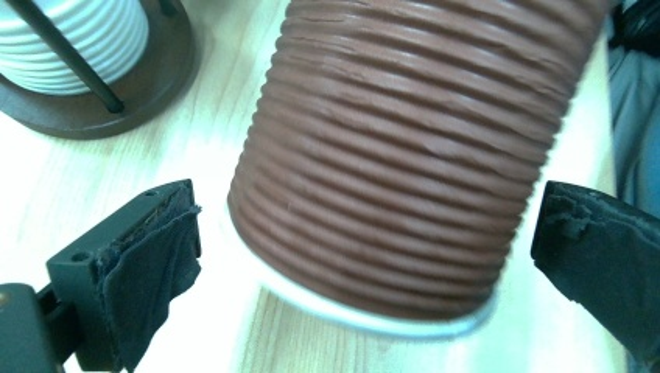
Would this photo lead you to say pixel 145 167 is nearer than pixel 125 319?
No

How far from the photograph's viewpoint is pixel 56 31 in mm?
119

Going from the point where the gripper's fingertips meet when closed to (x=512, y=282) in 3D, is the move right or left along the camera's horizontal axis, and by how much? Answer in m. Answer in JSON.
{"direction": "right", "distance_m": 0.087}

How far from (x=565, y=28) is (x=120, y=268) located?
96 mm

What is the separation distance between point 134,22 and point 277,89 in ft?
0.467

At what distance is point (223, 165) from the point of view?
0.178 m

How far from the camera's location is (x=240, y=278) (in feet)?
0.534

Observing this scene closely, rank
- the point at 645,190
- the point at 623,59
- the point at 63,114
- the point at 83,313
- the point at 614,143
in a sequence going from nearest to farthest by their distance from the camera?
the point at 83,313 < the point at 63,114 < the point at 645,190 < the point at 614,143 < the point at 623,59

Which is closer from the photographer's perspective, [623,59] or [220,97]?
[220,97]

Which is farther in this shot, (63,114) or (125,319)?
(63,114)

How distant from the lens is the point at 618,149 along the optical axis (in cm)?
21.7

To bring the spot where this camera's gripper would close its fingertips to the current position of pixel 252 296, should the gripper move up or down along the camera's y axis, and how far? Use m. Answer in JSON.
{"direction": "down", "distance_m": 0.045}

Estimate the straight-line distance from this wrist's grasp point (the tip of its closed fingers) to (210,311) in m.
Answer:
0.093

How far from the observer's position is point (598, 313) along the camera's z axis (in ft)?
0.207

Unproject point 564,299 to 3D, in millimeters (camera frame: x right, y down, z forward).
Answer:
(124, 60, 178)

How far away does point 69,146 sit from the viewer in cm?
17.2

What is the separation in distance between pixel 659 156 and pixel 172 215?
9.81 inches

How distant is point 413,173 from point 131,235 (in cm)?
5.6

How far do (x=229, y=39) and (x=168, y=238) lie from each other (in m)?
0.161

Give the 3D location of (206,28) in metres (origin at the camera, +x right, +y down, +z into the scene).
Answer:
(-0.075, -0.095, 0.203)

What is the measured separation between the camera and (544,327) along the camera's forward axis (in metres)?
0.173

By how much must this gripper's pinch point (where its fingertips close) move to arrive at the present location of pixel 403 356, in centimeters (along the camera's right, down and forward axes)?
(2.6, 7.4, 4.7)

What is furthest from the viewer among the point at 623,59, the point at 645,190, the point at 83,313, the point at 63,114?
the point at 623,59

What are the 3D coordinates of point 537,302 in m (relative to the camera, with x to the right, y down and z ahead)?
(0.109, 0.061, 0.176)

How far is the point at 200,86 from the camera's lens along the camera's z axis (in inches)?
7.51

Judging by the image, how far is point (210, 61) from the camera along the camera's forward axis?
0.196m

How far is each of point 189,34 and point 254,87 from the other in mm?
45
